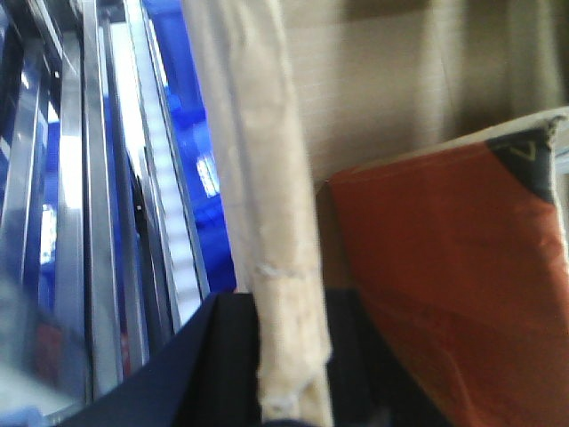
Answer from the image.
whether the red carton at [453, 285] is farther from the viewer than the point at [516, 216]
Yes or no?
Yes

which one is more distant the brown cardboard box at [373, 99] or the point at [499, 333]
brown cardboard box at [373, 99]

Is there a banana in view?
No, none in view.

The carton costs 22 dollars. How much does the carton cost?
The carton costs 22 dollars.

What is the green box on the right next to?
The box on the right is red, not green, and it is next to a tan surface.

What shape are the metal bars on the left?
Long, straight and narrow

